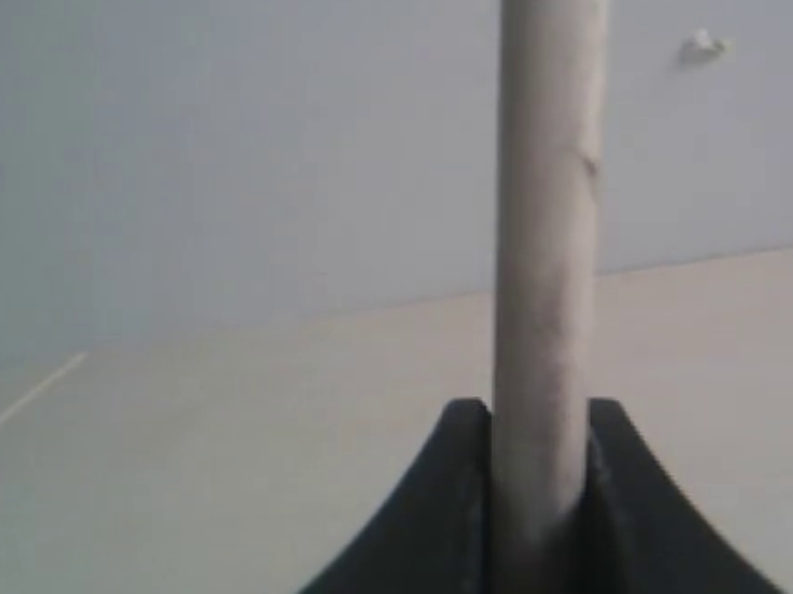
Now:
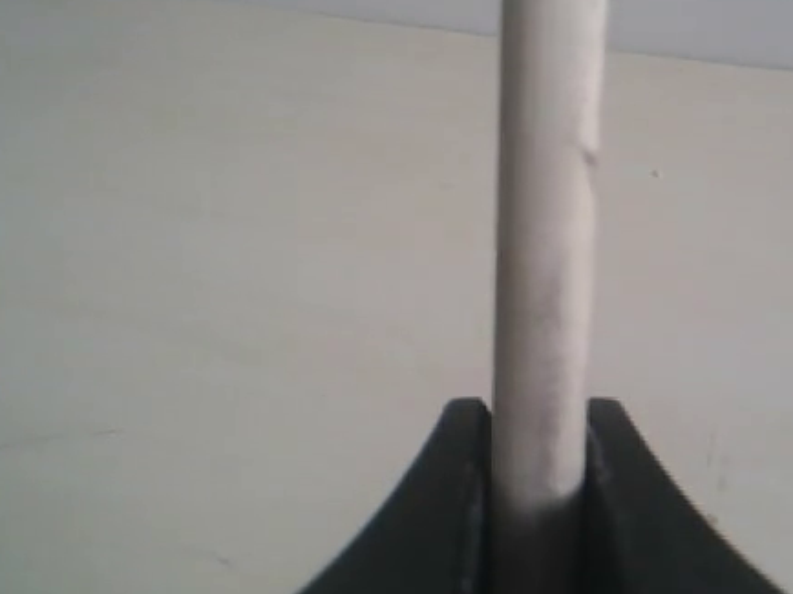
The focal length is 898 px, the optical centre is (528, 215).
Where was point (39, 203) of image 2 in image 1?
[198, 549]
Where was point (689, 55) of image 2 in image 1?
out of view
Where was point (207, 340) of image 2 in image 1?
out of view
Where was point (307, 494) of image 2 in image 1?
out of view
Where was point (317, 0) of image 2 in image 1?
[419, 288]
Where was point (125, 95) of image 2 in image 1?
[259, 422]
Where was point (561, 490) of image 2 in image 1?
moved
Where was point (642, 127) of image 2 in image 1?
[777, 316]
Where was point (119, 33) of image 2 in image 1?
[241, 368]
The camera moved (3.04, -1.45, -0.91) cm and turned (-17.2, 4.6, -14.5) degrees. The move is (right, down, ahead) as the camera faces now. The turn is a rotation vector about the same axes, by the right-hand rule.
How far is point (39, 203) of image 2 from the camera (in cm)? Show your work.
Match in image 1: (198, 549)
Lens distortion: small
With the camera's turn undone = (198, 549) rotated by (17.2, -4.6, 14.5) degrees = (93, 175)
Parallax in x = 93 - 39 = 54 px
Pixels from centre = 93 - 528 = -435 px
Depth = (focal length · move right - pixels from centre · move ahead) / parallax = (898 · 3.04 - (-435) · (-0.91)) / 54 = (2729.92 - 395.85) / 54 = 2334.07 / 54 = 43.2 cm
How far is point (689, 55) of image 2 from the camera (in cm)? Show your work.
Match in image 1: out of view, so can't triangulate
Depth ≈ 52.8 cm
